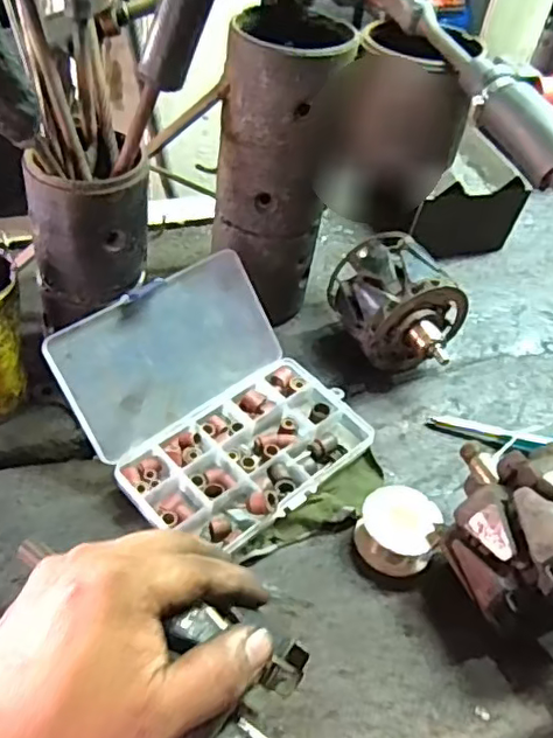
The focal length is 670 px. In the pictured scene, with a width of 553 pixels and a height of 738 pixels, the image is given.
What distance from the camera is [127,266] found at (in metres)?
0.462

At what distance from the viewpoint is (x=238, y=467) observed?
0.464 meters

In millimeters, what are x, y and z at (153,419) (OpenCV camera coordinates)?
(-91, 38, 480)

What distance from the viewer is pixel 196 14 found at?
1.230ft

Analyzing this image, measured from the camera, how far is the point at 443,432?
547 millimetres

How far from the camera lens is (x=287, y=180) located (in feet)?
1.644

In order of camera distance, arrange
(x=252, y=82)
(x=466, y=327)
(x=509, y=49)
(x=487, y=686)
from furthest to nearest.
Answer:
(x=509, y=49) → (x=466, y=327) → (x=252, y=82) → (x=487, y=686)

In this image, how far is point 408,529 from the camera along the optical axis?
44.5 centimetres

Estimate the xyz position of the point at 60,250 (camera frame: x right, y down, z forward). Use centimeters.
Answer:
(-14.7, -8.0, 44.3)

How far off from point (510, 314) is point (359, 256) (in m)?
0.177

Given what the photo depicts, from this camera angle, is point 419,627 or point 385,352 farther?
point 385,352

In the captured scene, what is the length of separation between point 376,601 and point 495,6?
1.115 meters

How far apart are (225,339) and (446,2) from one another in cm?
65.7

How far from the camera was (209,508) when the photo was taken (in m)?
0.440

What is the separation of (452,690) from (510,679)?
38 mm

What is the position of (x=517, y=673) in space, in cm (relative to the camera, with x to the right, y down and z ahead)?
(14.6, 18.7, 41.6)

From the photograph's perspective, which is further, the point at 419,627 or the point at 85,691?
the point at 419,627

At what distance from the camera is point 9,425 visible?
1.590 feet

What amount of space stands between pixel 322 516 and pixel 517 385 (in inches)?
9.00

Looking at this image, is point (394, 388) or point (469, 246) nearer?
point (394, 388)

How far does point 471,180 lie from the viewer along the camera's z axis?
0.678 meters

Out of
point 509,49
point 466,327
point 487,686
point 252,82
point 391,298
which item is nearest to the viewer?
point 487,686

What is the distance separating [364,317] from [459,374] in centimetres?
11.4
